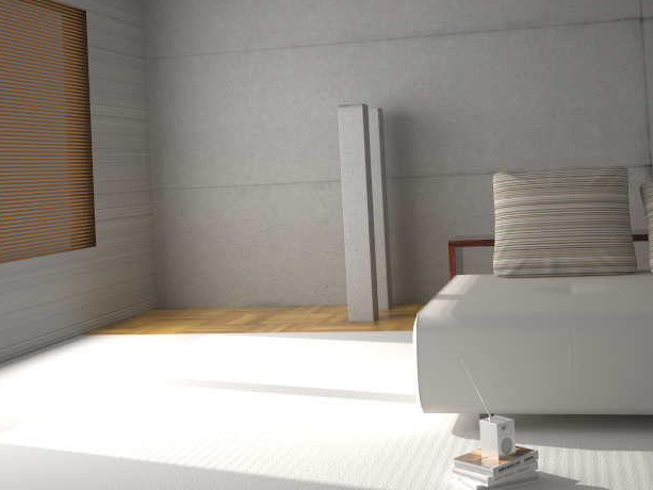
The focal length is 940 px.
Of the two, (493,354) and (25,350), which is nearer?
(493,354)

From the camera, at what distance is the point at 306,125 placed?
8360 millimetres

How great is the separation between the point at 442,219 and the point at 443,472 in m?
4.58

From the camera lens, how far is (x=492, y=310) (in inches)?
166

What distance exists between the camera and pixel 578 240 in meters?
5.24

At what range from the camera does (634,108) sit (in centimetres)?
763

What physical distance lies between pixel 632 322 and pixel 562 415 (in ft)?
2.12

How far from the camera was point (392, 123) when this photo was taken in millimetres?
8161

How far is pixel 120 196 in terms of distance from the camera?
26.9ft

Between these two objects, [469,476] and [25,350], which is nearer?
[469,476]

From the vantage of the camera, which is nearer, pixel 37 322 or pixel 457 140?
pixel 37 322

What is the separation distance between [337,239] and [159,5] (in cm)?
273

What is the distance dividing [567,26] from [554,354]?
445 centimetres

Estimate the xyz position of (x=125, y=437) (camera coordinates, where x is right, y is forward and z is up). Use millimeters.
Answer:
(-922, 4492, -875)

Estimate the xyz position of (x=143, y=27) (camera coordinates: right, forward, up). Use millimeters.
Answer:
(-1703, 8652, 2021)

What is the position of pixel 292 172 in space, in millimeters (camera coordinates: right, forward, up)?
(-304, 8430, 655)

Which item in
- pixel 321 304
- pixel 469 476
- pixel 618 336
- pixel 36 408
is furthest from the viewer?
pixel 321 304

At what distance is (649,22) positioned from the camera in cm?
754

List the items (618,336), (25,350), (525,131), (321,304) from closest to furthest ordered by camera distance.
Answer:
(618,336), (25,350), (525,131), (321,304)

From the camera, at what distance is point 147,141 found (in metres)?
8.71

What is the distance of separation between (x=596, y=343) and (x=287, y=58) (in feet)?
16.6

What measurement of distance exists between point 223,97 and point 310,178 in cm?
111

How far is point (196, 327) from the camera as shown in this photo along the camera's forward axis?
7.60m
